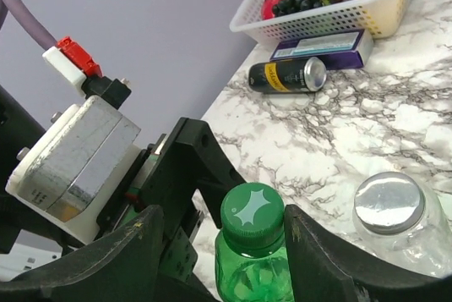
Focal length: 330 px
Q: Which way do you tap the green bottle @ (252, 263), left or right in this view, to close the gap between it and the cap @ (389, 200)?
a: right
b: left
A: a
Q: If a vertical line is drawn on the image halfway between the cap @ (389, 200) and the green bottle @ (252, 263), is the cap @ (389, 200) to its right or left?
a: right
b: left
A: a
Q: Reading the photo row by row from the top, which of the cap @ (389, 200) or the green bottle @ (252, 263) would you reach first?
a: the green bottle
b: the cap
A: b
